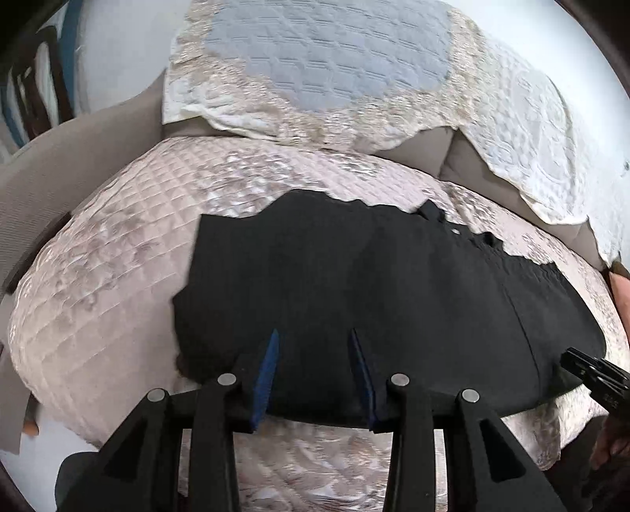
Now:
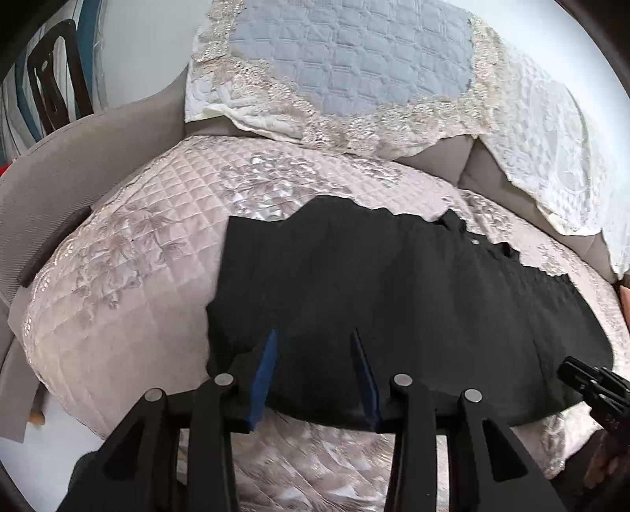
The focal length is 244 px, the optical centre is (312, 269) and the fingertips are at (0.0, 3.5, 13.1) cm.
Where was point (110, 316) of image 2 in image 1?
[87, 319]
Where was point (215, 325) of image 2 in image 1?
[185, 325]
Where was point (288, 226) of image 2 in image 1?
[259, 221]
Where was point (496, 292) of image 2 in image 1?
[480, 282]
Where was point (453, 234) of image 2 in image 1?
[432, 224]
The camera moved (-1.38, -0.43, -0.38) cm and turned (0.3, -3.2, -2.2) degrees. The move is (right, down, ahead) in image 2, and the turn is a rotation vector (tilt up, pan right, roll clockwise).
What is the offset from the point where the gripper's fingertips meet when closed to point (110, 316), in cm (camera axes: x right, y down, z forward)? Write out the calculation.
Match in image 1: (87, 319)
Lens distortion: too large to triangulate
Depth by eye ≈ 15.1 cm
Right of the camera ≈ -17.3 cm
Down from the camera ≈ 4.1 cm
From the fingertips = (right, down, depth) − fingertips = (-17.3, 4.1, 15.1) − (0.0, 3.5, 13.1) = (-17.3, 0.6, 2.0) cm
If I closed now, would that point be between the fingertips? no
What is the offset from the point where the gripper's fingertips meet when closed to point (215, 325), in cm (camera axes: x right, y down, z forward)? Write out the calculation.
Match in image 1: (185, 325)
Lens distortion: too large to triangulate
Depth by eye ≈ 14.4 cm
Right of the camera ≈ -6.2 cm
Down from the camera ≈ 3.6 cm
From the fingertips = (right, down, depth) − fingertips = (-6.2, 3.6, 14.4) − (0.0, 3.5, 13.1) = (-6.2, 0.1, 1.3) cm
If I closed now, would that point be between the fingertips? no
